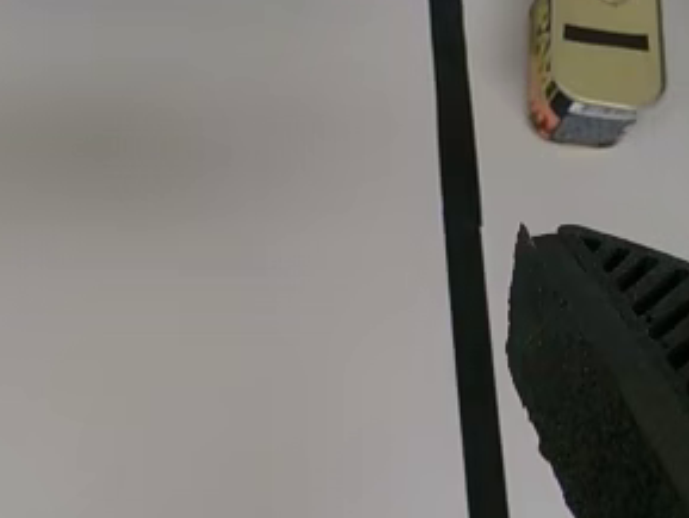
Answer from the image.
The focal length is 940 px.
point x=575, y=454 or point x=334, y=27 in front - Point x=575, y=454
distance camera to the Spam can at x=597, y=41 - 47.0 cm
point x=418, y=230 z-depth - 47.4 cm
point x=208, y=127 distance from lens - 48.2 cm
more remote of point x=120, y=8 and point x=196, y=395 - Point x=120, y=8
distance from camera to point x=149, y=113 - 48.1 cm
the Spam can at x=597, y=41 distance from point x=120, y=8 - 25.2 cm
